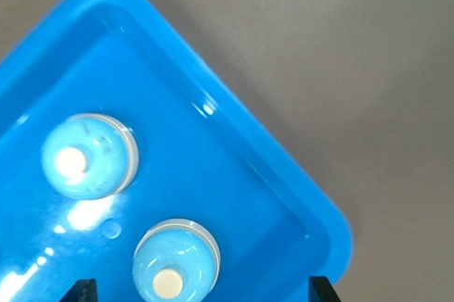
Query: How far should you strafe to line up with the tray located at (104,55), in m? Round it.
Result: Probably 0.08 metres left.
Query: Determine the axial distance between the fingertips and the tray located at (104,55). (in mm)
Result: 118 millimetres forward.
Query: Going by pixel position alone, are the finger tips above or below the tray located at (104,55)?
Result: The finger tips appear below the tray located at (104,55) in the picture.
